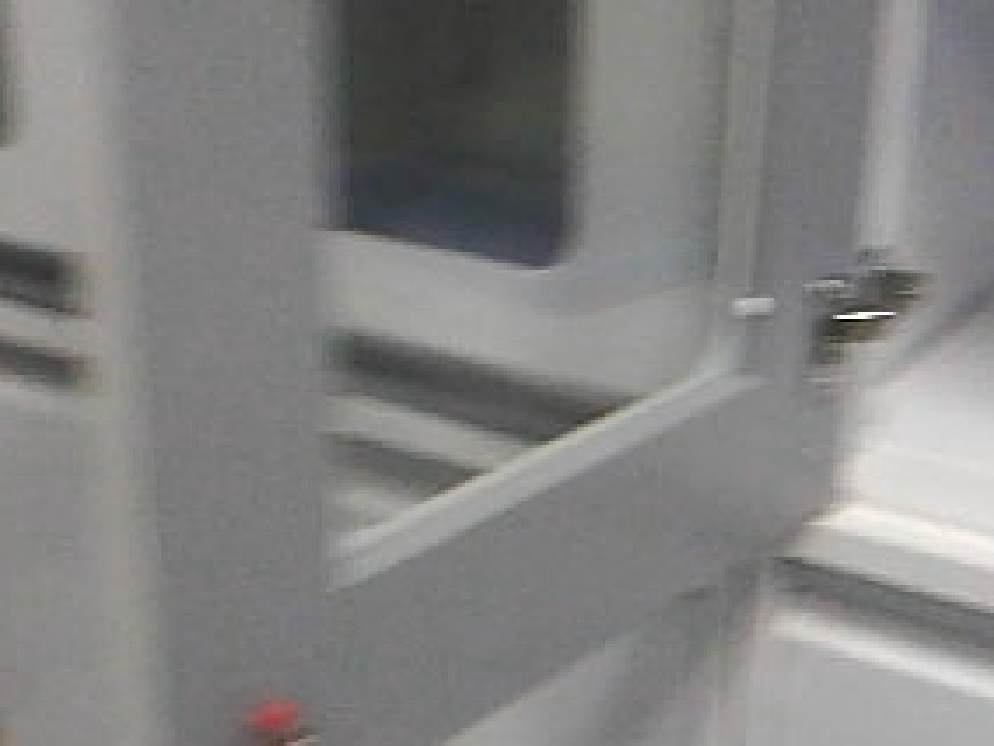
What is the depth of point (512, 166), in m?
1.45
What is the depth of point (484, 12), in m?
1.42
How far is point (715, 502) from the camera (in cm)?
78.2
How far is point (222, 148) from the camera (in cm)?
51.6
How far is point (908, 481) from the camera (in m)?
0.90
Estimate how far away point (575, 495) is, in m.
0.70
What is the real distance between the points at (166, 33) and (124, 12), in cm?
1.4
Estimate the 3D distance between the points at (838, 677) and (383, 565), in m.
0.37
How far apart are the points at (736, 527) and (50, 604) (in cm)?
68.7
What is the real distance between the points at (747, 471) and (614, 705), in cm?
27.4
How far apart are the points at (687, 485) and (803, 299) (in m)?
0.11
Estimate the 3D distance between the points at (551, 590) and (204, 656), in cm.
17.8
